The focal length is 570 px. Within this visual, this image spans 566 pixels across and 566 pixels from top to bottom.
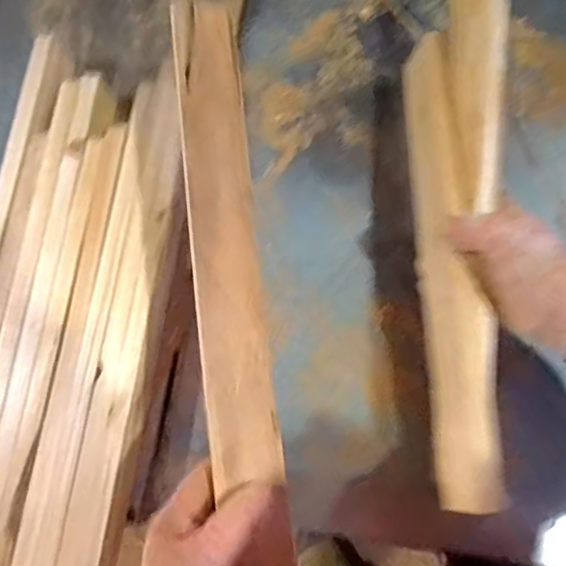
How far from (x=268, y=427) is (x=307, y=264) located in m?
0.21

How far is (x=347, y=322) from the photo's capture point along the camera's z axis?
1.827ft

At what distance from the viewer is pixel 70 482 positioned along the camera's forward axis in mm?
498

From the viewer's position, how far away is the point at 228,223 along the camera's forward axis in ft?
1.41

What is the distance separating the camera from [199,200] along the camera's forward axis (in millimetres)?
433

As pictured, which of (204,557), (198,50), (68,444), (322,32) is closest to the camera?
(204,557)

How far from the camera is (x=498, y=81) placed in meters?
0.47

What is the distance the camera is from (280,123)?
1.976 ft

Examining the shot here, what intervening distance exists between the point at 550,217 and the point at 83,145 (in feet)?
1.58

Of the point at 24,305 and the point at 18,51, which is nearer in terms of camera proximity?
the point at 24,305

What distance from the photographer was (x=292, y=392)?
1.801 feet

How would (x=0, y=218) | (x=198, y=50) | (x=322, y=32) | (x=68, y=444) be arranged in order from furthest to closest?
(x=322, y=32) > (x=0, y=218) > (x=68, y=444) > (x=198, y=50)

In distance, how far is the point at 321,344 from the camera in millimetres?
557

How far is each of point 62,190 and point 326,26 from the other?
1.096ft

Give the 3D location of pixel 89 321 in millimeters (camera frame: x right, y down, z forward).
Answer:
(-179, 36, 534)

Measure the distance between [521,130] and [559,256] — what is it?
9.14 inches

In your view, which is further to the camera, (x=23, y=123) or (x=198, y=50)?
(x=23, y=123)

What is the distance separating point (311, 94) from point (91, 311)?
31.9 centimetres

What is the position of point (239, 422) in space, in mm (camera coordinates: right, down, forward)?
(-30, 97, 393)

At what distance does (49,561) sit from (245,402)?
9.60 inches

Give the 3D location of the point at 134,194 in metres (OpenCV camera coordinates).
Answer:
(-0.142, -0.085, 0.552)

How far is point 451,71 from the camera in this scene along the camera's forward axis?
515mm

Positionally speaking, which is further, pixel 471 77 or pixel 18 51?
pixel 18 51
